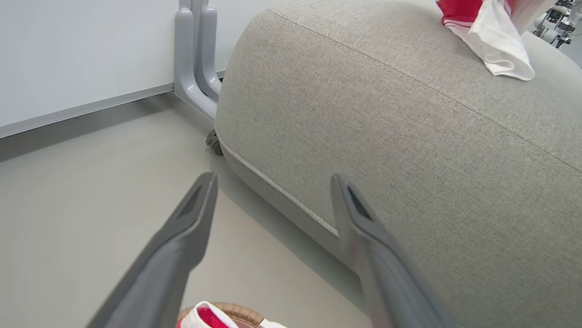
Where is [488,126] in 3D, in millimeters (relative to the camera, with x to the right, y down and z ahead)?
(184, -35, 279)

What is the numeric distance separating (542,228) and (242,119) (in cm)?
35.1

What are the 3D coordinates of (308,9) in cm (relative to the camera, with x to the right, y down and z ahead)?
(2.3, -19.8, 36.6)

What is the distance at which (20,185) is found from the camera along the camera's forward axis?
408mm

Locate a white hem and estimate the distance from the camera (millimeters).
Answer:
(500, 42), 318 millimeters

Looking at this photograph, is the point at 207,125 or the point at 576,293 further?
the point at 207,125

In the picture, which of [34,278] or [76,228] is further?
[76,228]

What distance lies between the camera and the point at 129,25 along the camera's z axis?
46.9 centimetres

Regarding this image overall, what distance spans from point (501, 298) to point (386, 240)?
0.319m

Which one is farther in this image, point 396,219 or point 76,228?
point 76,228

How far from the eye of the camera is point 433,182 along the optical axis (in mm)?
298

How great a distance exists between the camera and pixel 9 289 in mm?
308

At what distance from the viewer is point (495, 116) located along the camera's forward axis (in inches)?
11.07

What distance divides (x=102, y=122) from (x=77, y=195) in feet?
0.652

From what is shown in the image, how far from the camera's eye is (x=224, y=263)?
16.93 inches

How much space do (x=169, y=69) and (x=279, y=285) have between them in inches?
19.07

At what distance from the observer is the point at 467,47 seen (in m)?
0.344

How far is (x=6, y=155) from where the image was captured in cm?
43.5
